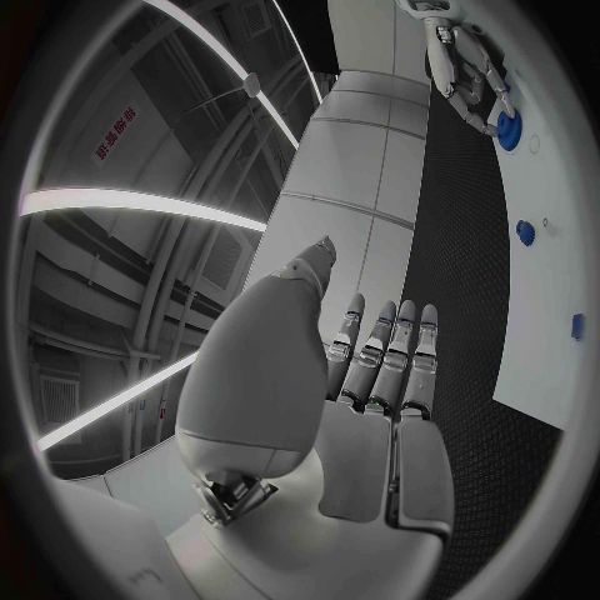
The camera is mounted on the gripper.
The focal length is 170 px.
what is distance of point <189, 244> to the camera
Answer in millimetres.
2052 millimetres

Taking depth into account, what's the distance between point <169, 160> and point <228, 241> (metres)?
1.578 metres

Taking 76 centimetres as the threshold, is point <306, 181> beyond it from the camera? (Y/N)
Y

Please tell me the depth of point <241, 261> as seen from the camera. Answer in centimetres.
344.5 centimetres

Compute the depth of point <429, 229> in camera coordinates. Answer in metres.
0.347 metres

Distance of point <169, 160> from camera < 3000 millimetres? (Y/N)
Y

